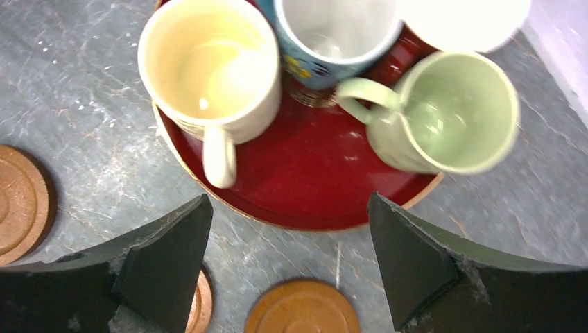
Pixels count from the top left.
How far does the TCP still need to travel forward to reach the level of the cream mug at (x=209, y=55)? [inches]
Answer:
approx. 5.0 inches
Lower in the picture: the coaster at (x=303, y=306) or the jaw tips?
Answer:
the coaster at (x=303, y=306)
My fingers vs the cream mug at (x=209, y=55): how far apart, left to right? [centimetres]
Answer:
left: 6.2 centimetres
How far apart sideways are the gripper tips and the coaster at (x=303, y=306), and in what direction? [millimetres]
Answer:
right: 12 millimetres
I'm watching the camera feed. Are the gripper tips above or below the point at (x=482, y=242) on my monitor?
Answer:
above
